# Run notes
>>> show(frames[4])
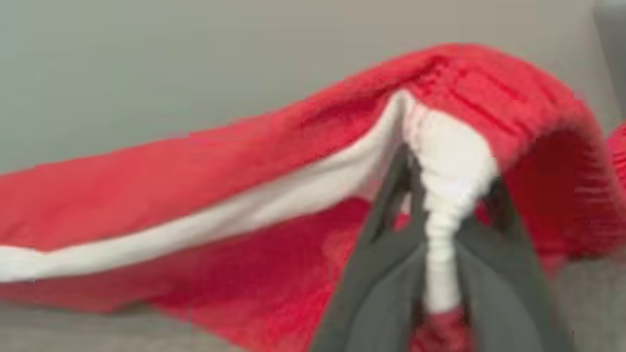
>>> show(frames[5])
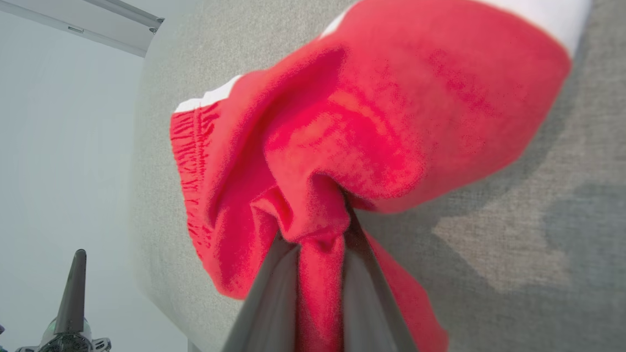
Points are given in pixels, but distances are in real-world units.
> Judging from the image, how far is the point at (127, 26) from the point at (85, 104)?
approx 301 millimeters
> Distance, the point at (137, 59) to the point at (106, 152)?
321 millimeters
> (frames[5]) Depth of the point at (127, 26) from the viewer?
I'd estimate 837 millimeters.
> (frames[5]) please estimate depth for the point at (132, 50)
I'd say 845 millimeters.
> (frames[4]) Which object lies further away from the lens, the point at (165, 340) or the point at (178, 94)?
The point at (178, 94) is further away.
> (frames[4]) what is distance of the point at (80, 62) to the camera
Approximately 516 millimeters.
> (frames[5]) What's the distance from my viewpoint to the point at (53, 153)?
It's roughly 666 millimeters from the lens.
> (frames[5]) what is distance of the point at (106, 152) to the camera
That's 767 millimeters.
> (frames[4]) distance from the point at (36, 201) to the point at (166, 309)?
About 51 millimeters apart.
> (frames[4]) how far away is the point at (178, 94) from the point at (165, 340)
Looks like 353 millimeters.
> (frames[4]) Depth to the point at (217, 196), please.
Looks like 155 millimeters.
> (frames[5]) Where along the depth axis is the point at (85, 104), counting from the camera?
Close to 732 millimeters.
